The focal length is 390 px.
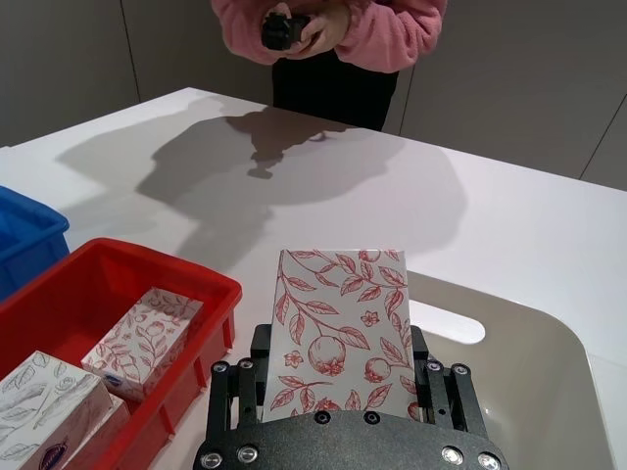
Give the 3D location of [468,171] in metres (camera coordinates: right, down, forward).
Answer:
(0.293, -0.124, 0.732)

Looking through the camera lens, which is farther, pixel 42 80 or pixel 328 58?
pixel 42 80

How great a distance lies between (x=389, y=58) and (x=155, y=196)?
0.484 meters

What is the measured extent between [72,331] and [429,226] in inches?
19.15

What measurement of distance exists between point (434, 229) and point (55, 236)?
0.499 meters

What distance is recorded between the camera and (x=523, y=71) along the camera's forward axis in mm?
1348

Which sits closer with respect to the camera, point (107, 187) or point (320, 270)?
point (320, 270)

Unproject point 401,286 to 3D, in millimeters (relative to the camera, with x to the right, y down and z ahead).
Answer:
(35, 20, 155)

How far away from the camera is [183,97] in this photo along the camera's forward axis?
941 mm

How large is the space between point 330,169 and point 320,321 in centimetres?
58.5

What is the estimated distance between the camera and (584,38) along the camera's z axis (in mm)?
1226

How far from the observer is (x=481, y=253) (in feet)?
1.832

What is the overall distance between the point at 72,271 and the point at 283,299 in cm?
31.4

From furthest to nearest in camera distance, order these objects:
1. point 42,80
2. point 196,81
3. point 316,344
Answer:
point 196,81, point 42,80, point 316,344

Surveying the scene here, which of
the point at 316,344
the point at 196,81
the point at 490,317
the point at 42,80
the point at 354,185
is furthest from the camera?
the point at 196,81

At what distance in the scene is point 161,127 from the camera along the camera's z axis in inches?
31.66

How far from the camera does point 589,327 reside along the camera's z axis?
1.501 ft

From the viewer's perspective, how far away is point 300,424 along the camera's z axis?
104 mm

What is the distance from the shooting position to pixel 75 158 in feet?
2.287

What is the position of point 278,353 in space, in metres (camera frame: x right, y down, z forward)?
(-0.014, 0.044, 0.145)

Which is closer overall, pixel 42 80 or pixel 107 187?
pixel 107 187

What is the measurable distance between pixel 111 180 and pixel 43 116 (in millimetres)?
860

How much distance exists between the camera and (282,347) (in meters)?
0.146
